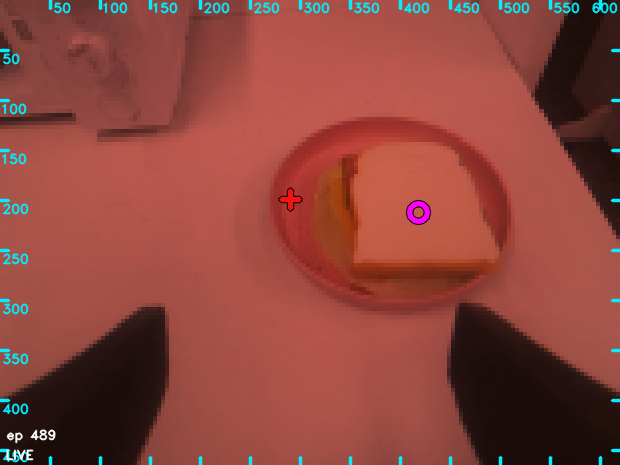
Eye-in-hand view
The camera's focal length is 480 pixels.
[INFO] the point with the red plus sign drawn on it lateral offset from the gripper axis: left: 0.5 inches
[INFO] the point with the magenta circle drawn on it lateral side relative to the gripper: right
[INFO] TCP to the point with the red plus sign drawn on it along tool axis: 12.9 inches
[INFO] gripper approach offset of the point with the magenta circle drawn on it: 10.1 inches
